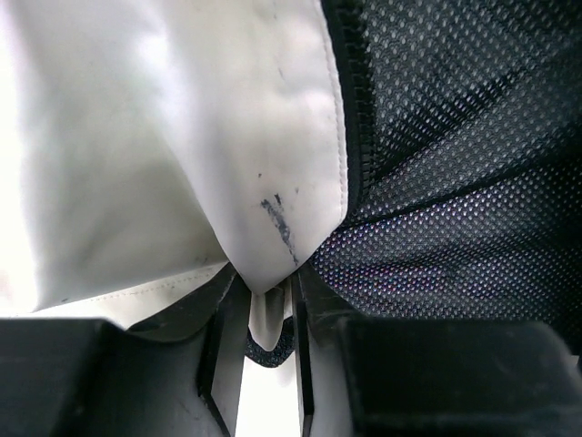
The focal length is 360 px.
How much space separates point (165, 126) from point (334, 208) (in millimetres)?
65

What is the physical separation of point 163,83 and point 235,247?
0.194 feet

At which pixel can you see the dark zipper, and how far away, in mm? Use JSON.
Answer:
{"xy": [355, 109], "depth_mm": 112}

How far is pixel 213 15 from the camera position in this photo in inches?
4.03

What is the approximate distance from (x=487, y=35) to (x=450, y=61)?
0.044ft

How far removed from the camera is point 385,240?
13.7 centimetres

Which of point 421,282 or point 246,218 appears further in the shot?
point 421,282

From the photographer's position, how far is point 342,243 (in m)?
0.138

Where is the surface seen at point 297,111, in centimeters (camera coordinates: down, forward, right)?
(-3.6, 11.5, 0.4)

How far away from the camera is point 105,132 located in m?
0.124

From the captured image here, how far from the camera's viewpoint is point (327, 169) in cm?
12.3

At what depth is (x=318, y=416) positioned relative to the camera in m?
0.065

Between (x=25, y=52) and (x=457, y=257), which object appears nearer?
(x=25, y=52)

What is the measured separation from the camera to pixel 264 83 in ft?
0.365

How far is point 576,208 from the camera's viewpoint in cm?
13.6

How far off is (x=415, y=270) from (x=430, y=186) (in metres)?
0.038

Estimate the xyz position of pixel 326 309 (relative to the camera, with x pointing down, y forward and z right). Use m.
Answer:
(0.022, 0.088, 0.011)

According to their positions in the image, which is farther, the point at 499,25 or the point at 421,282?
the point at 421,282
